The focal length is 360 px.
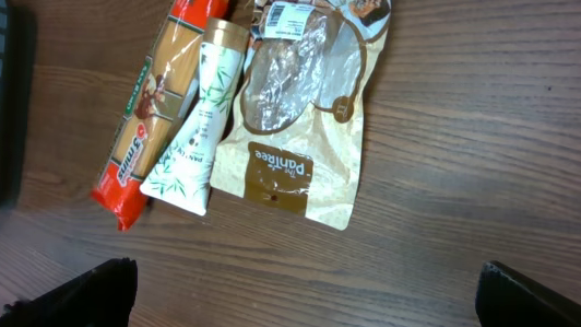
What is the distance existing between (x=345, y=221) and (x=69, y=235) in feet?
1.370

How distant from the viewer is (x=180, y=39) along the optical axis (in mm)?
356

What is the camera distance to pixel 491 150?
11.23 inches

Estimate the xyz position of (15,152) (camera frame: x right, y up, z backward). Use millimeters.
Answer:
(-445, 18, -586)

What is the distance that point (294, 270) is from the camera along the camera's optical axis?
0.363 meters

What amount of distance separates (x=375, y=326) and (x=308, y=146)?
6.94 inches

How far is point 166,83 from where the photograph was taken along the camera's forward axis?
14.34 inches

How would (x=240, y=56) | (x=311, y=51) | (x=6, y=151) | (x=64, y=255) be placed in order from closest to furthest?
(x=311, y=51) → (x=240, y=56) → (x=64, y=255) → (x=6, y=151)

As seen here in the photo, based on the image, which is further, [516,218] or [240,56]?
[240,56]

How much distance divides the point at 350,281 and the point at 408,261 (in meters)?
0.059

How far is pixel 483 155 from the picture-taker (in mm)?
288

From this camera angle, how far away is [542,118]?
27.0 cm

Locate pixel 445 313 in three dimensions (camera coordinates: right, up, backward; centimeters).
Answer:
(13.2, -12.7, -29.9)

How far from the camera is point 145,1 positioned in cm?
46.9

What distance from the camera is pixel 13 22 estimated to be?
0.553m

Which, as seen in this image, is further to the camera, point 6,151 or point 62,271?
point 6,151

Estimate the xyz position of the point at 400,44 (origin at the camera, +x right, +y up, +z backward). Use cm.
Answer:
(10.2, 11.0, -32.0)

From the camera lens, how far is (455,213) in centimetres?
29.7

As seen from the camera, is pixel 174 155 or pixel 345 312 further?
pixel 174 155

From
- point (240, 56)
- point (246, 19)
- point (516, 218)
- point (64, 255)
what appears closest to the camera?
point (516, 218)

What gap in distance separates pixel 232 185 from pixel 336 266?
0.443 ft

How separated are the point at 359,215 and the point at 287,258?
0.293 ft

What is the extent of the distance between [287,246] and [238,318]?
0.101 metres
